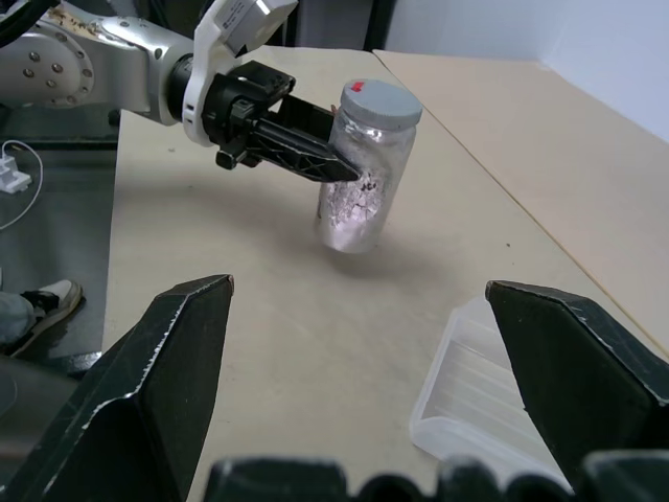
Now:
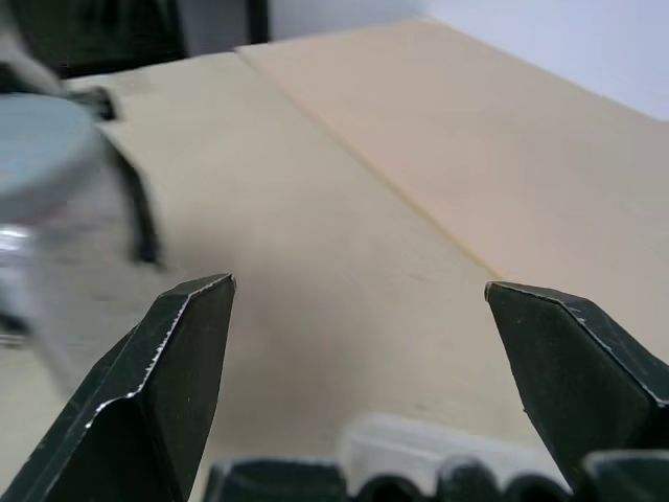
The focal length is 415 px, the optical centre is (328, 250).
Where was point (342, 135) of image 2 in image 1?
[459, 135]
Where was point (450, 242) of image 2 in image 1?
[542, 232]
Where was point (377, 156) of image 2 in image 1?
[487, 158]
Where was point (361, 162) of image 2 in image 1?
[473, 159]
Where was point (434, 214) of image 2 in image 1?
[531, 211]
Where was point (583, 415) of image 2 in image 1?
on the gripper
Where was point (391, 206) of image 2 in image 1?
[495, 195]
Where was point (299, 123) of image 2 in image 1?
[423, 118]
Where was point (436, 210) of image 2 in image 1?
[533, 208]
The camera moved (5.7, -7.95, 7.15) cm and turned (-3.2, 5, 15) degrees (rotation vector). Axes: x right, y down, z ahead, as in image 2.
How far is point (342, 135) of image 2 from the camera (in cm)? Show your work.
Match in image 1: (459, 135)
Lens distortion: small
Corrected for the turn = (459, 135) rotated by (3.2, -5, -15) degrees = (386, 87)
Disparity in y = 87 - 135 = -48 px
Pixels from centre = 87 - 250 = -163 px
Depth = (focal length * move down - pixels from centre * move ahead) / disparity = (415 * (-7.95) - (-163) * 7.15) / (-48) = (-3299.25 - (-1165.45)) / (-48) = -2133.8 / (-48) = 44.5 cm
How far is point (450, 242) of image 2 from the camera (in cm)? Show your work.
Match in image 1: (542, 232)
Lens distortion: small
Corrected for the turn = (542, 232) rotated by (3.2, -5, -15) degrees = (485, 162)
Disparity in y = 162 - 242 = -80 px
Pixels from centre = 162 - 250 = -88 px
Depth = (focal length * move down - pixels from centre * move ahead) / disparity = (415 * (-7.95) - (-88) * 7.15) / (-80) = (-3299.25 - (-629.2)) / (-80) = -2670.05 / (-80) = 33.4 cm
